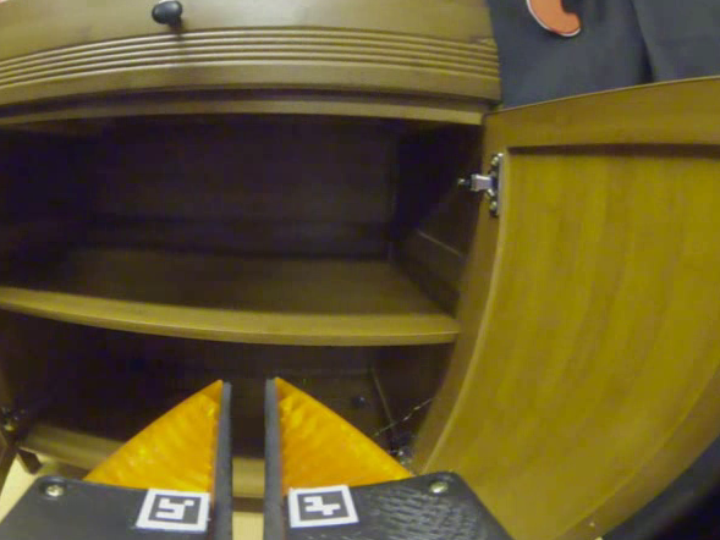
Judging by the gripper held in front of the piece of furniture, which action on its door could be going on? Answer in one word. Closing
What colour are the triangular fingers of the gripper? The gripper's fingers are orange.
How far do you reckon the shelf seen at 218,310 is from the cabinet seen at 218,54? Around 10.0 in
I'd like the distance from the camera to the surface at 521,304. Around 10.6 in
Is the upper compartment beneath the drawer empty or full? The upper compartment looks empty.
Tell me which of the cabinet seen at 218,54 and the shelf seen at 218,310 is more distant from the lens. The shelf
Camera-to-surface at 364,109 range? Around 10.6 in
